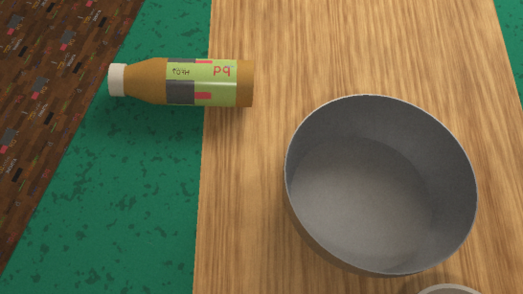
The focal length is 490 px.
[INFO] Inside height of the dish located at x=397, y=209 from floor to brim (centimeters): 5 cm
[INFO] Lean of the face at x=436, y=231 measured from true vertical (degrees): 23 deg
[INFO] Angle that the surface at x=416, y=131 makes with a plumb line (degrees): 11 deg
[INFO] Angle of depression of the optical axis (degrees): 65 deg
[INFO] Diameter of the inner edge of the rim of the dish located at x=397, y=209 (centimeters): 14 cm
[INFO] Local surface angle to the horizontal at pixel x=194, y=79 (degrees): 27 deg
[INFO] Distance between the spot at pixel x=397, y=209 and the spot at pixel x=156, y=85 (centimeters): 23 cm
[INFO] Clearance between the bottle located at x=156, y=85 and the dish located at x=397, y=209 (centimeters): 5 cm
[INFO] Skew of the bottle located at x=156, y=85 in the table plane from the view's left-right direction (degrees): 1 deg
